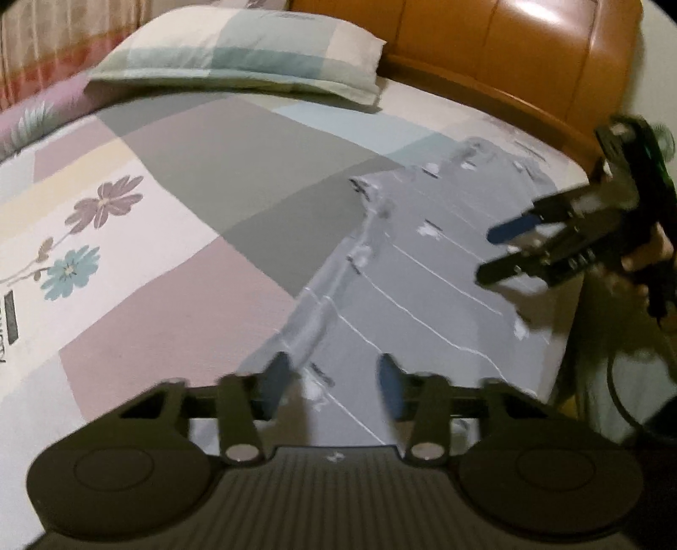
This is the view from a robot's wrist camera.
Operator: depth of the spot at pixel x=571, y=126
(in cm)
Robot: 53.4 cm
Operator: depth of the spot at pixel x=315, y=76
(in cm)
Robot: 49.8 cm
Operator: depth of the spot at pixel x=191, y=204
(in cm)
Robot: 28.8 cm
Operator: depth of the spot at pixel x=127, y=427
(in cm)
Robot: 5.8 cm
Operator: depth of the spot at pixel x=259, y=38
(in cm)
Robot: 47.9 cm
Operator: depth of the spot at pixel x=270, y=492
(in cm)
Robot: 4.7 cm
